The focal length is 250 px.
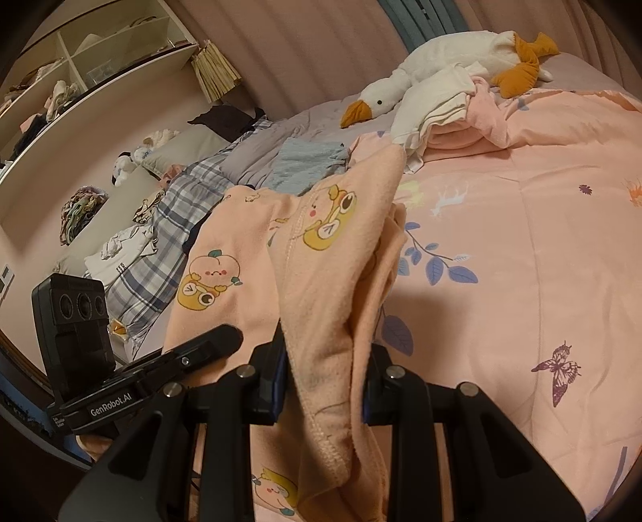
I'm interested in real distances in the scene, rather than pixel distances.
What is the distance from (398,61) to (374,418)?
1.39 meters

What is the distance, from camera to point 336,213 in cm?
11.6

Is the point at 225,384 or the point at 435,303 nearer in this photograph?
the point at 225,384

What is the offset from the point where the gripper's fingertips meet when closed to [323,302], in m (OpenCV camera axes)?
(-0.001, -0.022, -0.034)

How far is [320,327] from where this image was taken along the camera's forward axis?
0.298ft

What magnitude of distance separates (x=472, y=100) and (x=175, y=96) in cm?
172.7

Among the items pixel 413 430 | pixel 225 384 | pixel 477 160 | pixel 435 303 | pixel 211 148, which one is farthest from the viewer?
pixel 211 148

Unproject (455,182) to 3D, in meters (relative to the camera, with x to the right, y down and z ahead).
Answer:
(0.234, -0.142, 0.375)

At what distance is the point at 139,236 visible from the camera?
0.70 metres

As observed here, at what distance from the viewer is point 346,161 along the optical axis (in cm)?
60.3

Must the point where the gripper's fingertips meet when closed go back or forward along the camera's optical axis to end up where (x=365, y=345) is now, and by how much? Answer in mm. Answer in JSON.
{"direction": "back", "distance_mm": 40}

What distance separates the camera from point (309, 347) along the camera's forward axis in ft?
0.30

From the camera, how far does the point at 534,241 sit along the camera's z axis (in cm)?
22.4

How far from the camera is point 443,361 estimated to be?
0.21 m

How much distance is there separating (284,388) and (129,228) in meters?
0.98

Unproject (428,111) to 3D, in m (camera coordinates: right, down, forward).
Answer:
(0.202, -0.288, 0.374)

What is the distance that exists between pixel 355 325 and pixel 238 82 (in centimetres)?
165.1

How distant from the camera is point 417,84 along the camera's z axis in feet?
1.46

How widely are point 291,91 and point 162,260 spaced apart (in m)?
1.23

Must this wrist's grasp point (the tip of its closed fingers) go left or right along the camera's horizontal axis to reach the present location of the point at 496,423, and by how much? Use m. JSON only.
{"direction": "right", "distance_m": 0.055}

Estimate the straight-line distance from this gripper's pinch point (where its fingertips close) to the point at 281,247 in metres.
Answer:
0.05

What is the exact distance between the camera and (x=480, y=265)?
10.09 inches

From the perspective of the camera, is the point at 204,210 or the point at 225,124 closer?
the point at 204,210

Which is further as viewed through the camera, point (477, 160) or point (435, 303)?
point (477, 160)

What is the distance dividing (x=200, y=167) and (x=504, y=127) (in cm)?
110.5

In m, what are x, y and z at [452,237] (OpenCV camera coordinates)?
(0.183, -0.037, 0.313)

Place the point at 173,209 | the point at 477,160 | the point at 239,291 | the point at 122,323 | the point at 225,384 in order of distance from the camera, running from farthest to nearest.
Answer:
the point at 173,209 > the point at 122,323 > the point at 477,160 > the point at 239,291 > the point at 225,384
